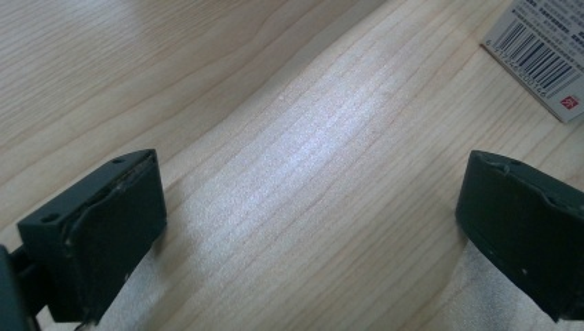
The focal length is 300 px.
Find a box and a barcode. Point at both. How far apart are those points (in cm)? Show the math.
Box: at (533, 39), depth ≈ 10.8 cm
Barcode: at (540, 65), depth ≈ 11.0 cm
Difference in the image plane ≈ 1.0 cm
Depth difference = 11.0 - 10.8 = 0.2 cm
Total distance = √(difference in the image plane² + depth difference²) = √(1.0² + 0.2²) = 1.0 cm
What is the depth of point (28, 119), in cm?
10.9
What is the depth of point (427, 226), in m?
0.10
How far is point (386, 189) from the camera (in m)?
0.10
